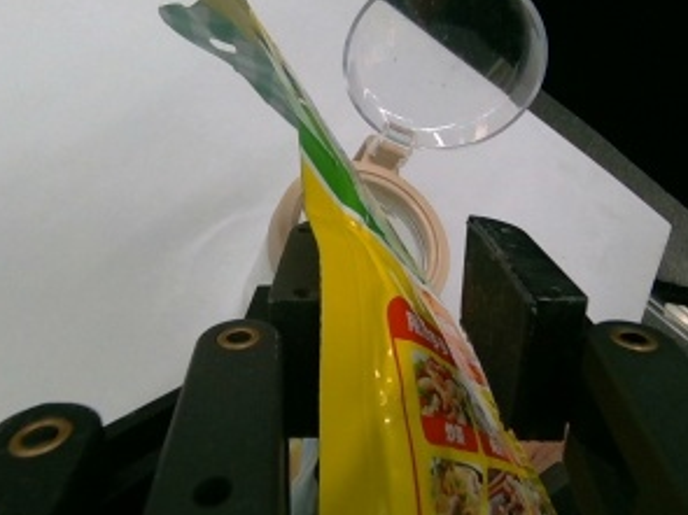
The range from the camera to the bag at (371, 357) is seventy-two millimetres.
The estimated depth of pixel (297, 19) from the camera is three hundred ninety-six millimetres.
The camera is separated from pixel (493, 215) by three hundred seventy-five millimetres.
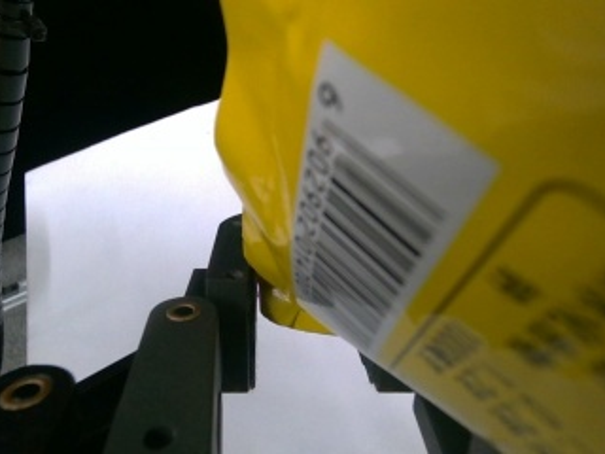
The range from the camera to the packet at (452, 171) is forty-three millimetres.
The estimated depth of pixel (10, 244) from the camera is one thousand two hundred forty millimetres.
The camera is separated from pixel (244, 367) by eighty-four millimetres.
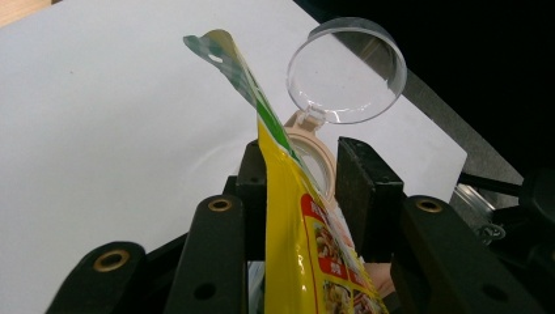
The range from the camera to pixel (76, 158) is two hundred fifty-six millimetres.
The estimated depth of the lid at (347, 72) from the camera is two hundred millimetres.
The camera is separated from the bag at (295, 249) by sixty-eight millimetres.
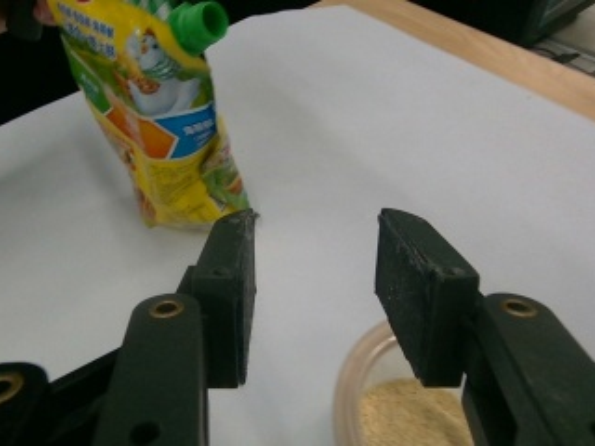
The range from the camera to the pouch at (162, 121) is two hundred twenty-three millimetres.
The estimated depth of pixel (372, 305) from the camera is two hundred seventy-three millimetres.
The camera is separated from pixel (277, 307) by two hundred seventy-nine millimetres.
